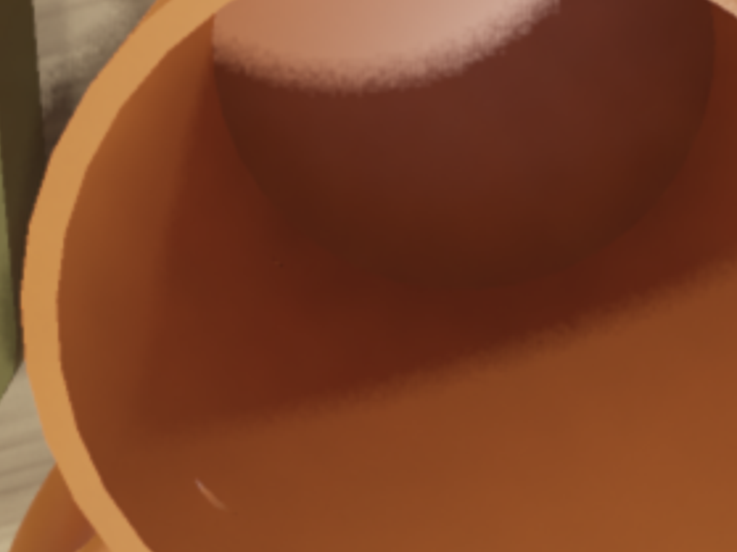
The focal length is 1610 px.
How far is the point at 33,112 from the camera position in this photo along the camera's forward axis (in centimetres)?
23.5

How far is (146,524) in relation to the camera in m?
0.152

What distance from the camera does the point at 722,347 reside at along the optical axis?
18.6 cm

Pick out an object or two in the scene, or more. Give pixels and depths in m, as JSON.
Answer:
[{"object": "mug", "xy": [458, 278], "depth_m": 0.243}]

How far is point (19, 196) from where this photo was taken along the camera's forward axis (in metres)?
0.229

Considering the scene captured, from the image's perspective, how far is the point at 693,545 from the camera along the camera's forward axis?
161 millimetres

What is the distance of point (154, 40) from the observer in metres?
0.132

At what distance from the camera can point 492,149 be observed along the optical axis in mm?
235

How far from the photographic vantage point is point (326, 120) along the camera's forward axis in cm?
23.4
